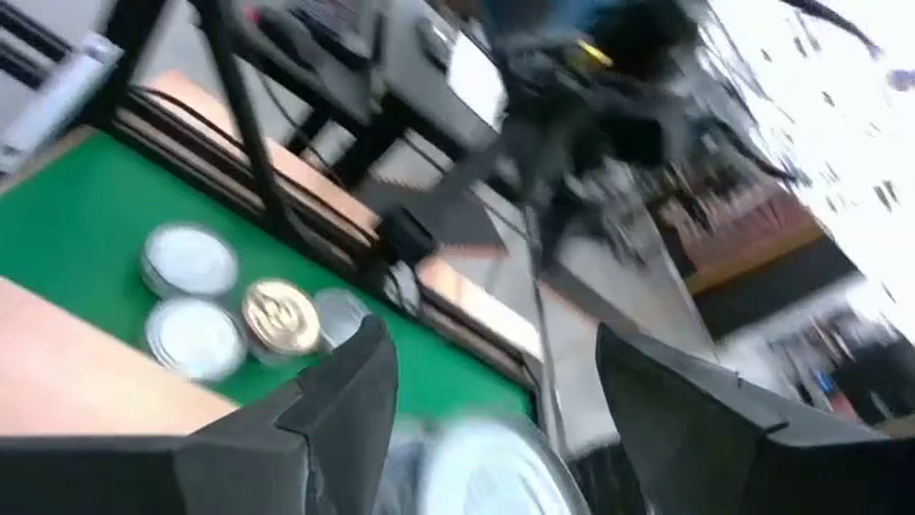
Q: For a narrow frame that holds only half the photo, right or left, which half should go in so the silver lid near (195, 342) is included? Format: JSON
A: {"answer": "left"}
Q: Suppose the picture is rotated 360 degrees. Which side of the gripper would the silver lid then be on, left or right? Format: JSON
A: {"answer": "left"}
